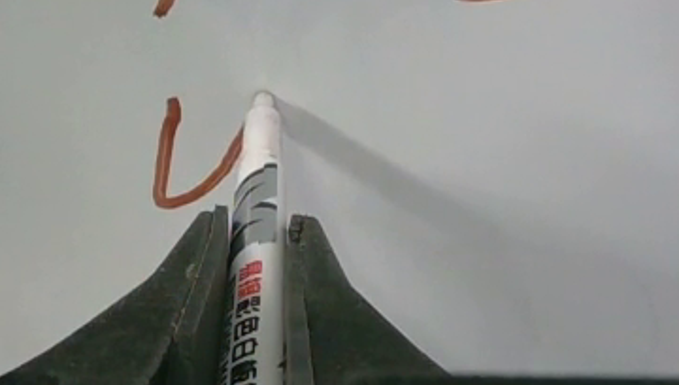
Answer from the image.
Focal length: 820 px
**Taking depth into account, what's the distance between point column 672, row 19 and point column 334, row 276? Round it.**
~11 centimetres.

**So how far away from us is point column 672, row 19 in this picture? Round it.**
~18 centimetres.

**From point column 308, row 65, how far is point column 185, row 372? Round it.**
~11 centimetres.

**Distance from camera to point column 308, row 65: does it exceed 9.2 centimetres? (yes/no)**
Yes.

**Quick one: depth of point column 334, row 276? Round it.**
~11 centimetres.

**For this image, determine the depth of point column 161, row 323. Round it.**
~9 centimetres.

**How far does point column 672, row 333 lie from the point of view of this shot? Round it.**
~25 centimetres.

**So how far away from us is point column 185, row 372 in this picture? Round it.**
~8 centimetres.

